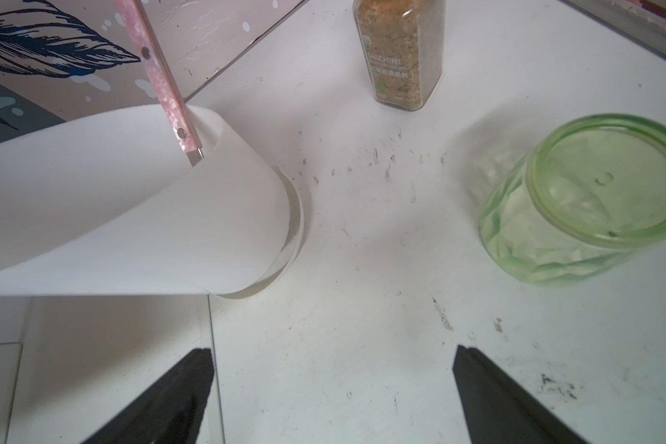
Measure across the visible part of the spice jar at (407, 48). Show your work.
Physical size ~ 6.6 cm
Edges: (362, 48), (443, 48)
Apparent size = 443 - 362 = 81 px
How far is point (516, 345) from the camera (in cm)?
16.1
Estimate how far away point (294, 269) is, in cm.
22.7
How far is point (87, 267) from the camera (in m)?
0.094
